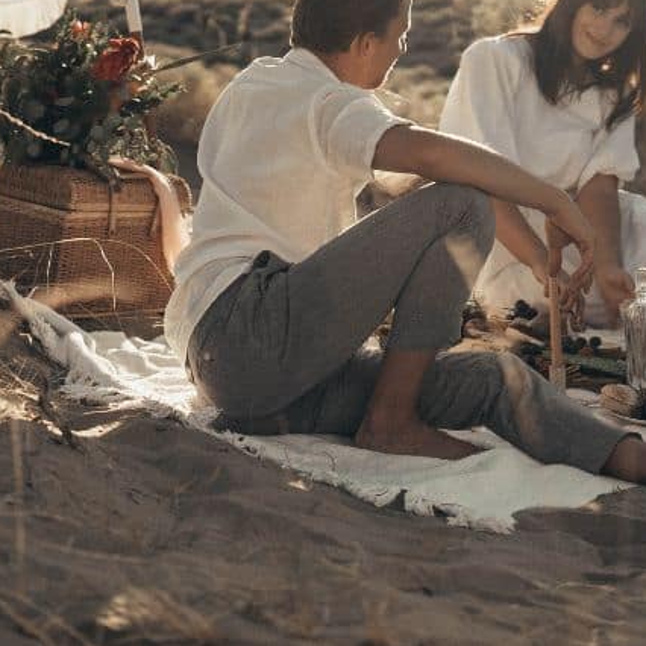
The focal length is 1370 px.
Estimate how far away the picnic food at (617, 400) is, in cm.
371.5
